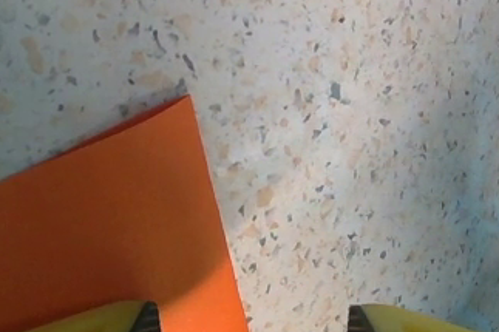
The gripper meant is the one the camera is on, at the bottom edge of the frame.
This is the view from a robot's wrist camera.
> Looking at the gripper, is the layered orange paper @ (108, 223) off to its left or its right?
Left
